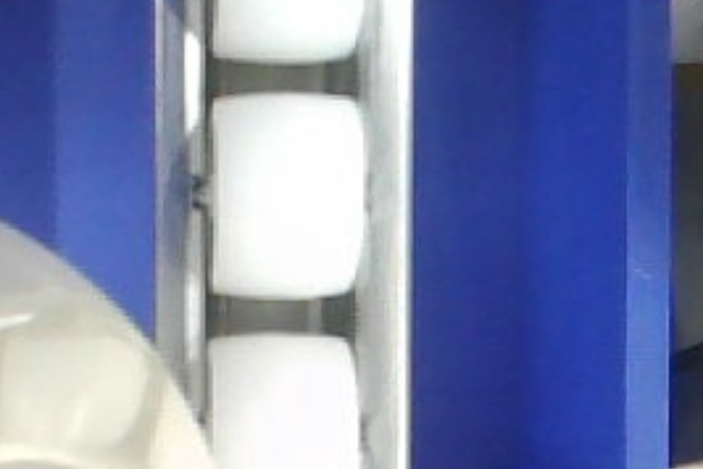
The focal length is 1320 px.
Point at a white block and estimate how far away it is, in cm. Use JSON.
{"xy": [290, 164], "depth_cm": 19.8}
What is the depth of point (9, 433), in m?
0.096
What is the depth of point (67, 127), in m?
0.712
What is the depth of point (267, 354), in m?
0.200
